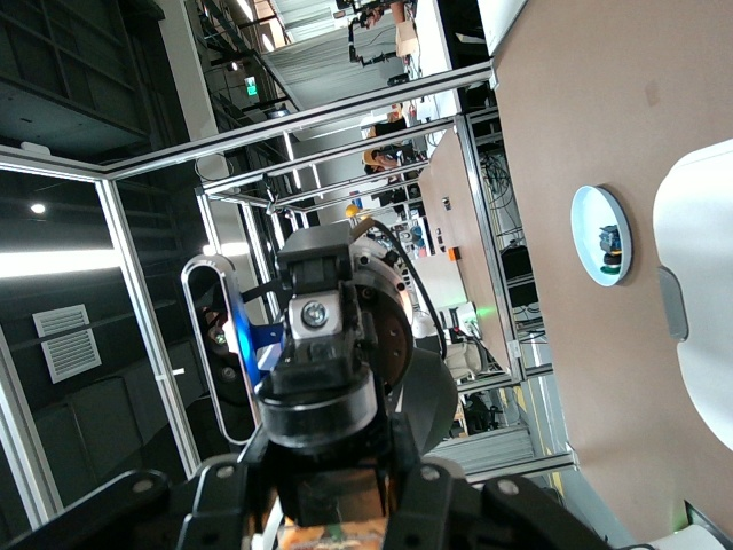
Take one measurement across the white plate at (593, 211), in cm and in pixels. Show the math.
Physical span ~ 17.6 cm
Edges: (590, 186), (612, 284)
Apparent span = sqrt((612 - 590)**2 + (284 - 186)**2) = 100 px
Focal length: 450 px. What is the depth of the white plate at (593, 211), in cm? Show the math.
Distance from the camera = focal length * physical span / apparent span = 450 * 17.6 / 100 = 79.2 cm
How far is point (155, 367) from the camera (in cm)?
136.5
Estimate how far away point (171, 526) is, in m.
0.104
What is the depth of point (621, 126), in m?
0.662
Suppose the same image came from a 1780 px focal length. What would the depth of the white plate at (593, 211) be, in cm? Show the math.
Distance from the camera = focal length * physical span / apparent span = 1780 * 17.6 / 100 = 313.3 cm
